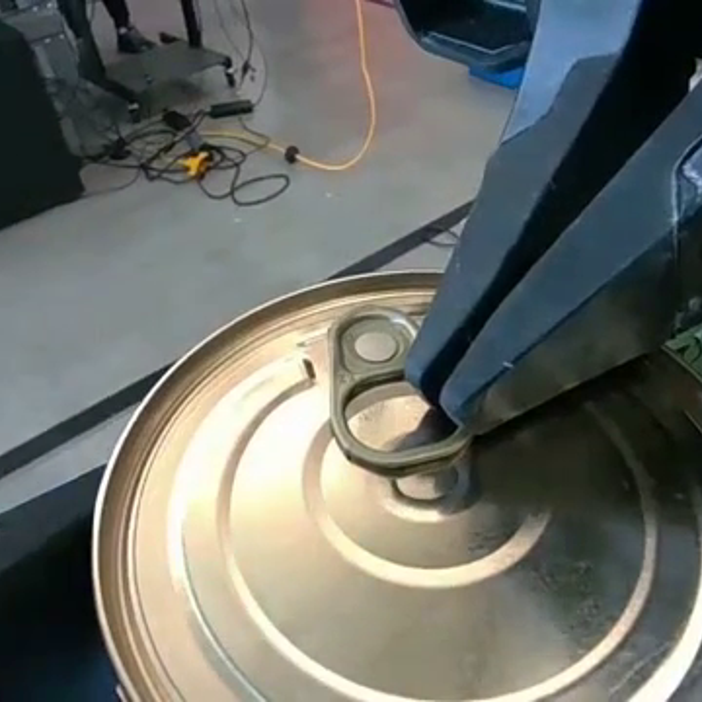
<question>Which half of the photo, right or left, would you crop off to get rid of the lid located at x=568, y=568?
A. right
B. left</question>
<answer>A</answer>
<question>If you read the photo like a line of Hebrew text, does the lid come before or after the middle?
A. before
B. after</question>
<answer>A</answer>
